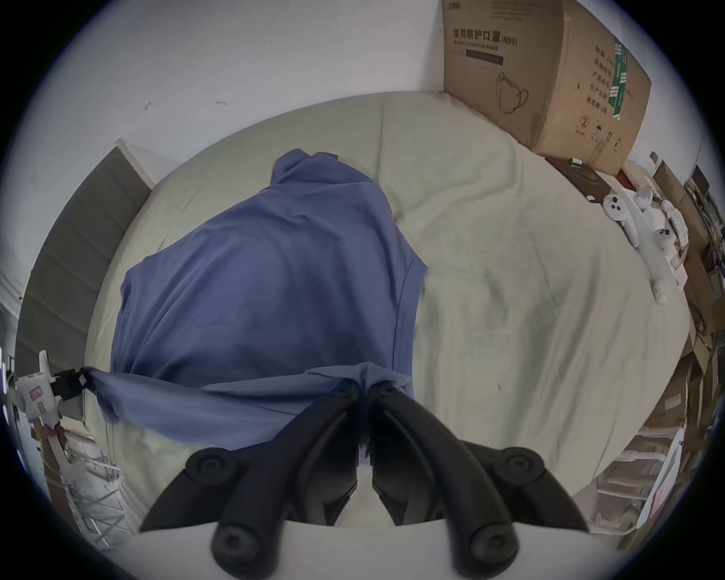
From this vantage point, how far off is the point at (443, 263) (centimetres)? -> 22.6 centimetres
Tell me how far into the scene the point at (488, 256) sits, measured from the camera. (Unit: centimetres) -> 22.3 centimetres
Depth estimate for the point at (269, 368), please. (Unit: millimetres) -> 179 millimetres
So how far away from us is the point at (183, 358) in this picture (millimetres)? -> 185 millimetres
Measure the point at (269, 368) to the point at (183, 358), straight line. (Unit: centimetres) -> 12.2 centimetres
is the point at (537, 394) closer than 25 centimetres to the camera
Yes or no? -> yes
